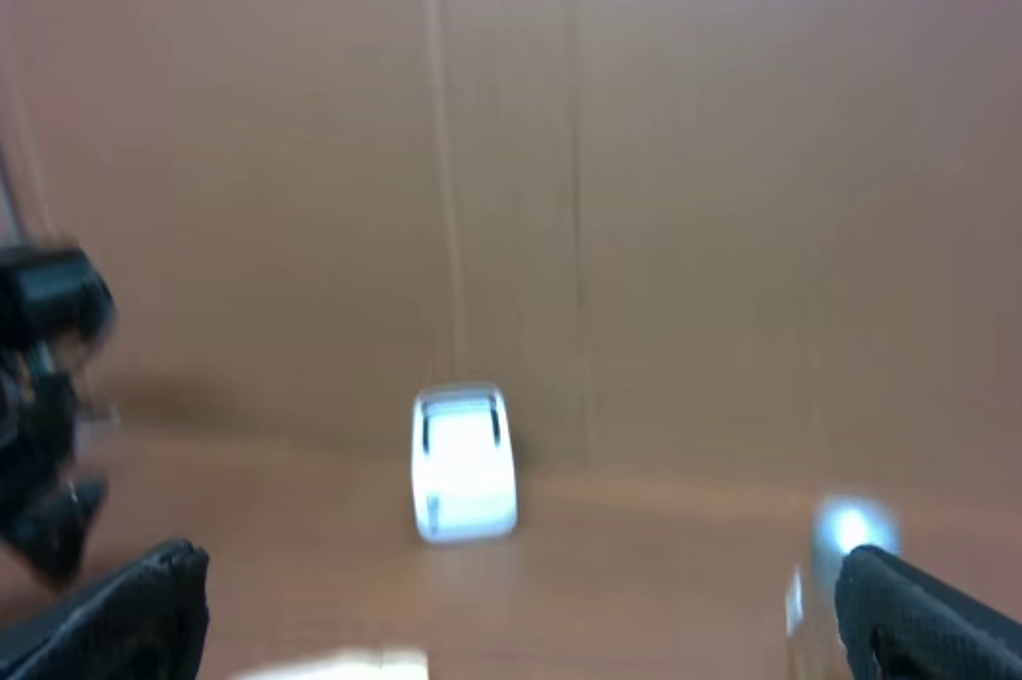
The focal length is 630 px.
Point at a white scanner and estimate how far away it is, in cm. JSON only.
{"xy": [462, 445], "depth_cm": 56.9}
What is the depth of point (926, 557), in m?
0.469
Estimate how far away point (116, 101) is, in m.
0.760
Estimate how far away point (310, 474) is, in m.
0.688
